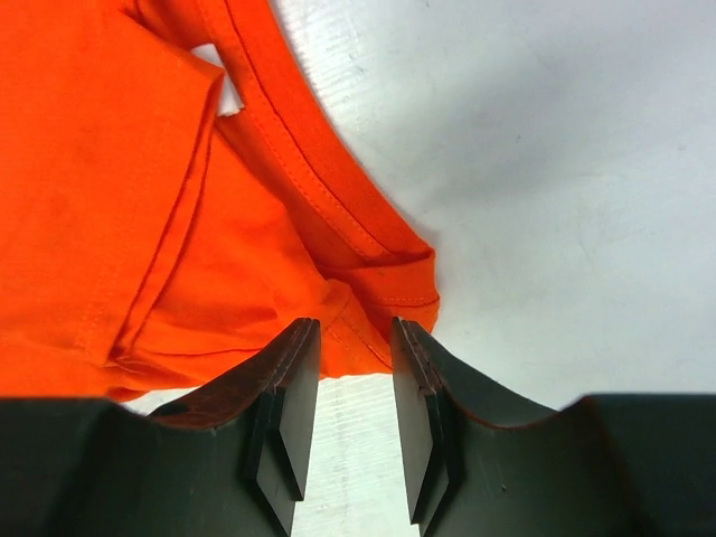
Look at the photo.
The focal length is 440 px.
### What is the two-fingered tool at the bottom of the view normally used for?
It is used for gripping and picking up objects.

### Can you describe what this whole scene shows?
A piece of bright orange fabric lies folded and crumpled on a pale, smooth surface. Two dark gripper fingers reach in from the bottom of the view, with their tips near the lower edge of the fabric.

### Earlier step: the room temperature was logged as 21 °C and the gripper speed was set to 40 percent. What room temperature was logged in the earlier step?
The room temperature was logged as 21 °C.

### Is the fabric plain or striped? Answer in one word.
Plain

### For this image, is the orange t-shirt at column 123, row 203 less than 0.1 metres away from the camera?
no

